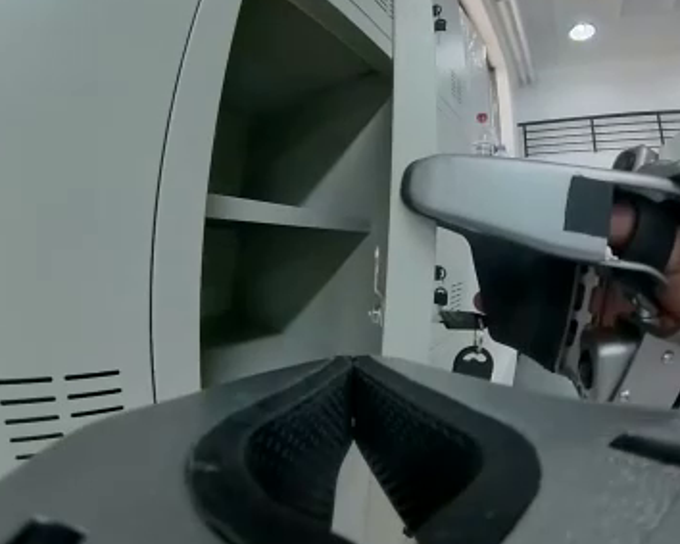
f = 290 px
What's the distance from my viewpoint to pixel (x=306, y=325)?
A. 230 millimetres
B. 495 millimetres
B. 495 millimetres
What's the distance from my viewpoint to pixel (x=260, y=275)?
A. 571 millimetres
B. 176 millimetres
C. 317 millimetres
A. 571 millimetres
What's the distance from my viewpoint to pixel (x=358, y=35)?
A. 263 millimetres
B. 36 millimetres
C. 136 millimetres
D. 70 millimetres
A. 263 millimetres
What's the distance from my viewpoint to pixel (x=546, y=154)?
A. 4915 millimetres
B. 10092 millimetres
A. 4915 millimetres
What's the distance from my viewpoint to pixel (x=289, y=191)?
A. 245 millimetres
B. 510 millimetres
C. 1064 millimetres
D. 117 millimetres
B. 510 millimetres
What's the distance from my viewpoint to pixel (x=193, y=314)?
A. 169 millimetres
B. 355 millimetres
A. 169 millimetres
